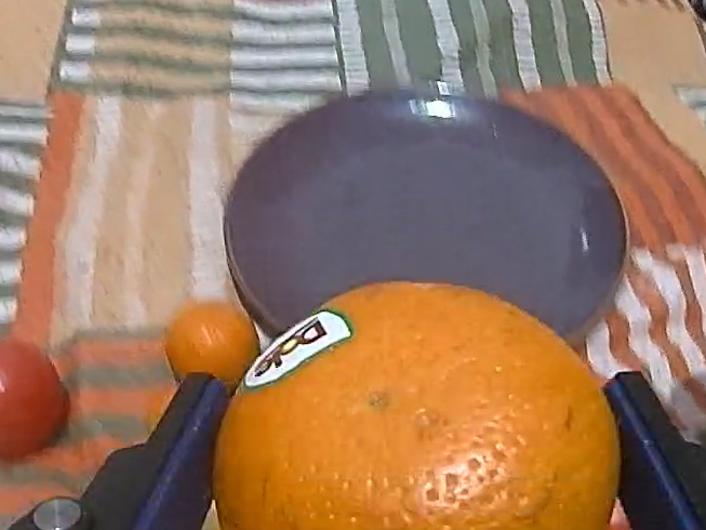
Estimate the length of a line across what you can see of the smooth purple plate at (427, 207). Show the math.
Real size ≈ 19.5 cm
Edges: (225, 212), (625, 218)
Apparent size = sqrt((625 - 225)^2 + (218 - 212)^2) = 400 px
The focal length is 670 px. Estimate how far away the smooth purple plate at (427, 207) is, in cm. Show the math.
Distance from the camera = focal length * real size / apparent size = 670 * 19.5 / 400 = 32.7 cm
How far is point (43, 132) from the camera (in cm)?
35.0
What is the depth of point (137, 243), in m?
0.303
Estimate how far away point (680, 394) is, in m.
0.262
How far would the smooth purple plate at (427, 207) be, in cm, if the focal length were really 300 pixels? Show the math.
Distance from the camera = focal length * real size / apparent size = 300 * 19.5 / 400 = 14.6 cm
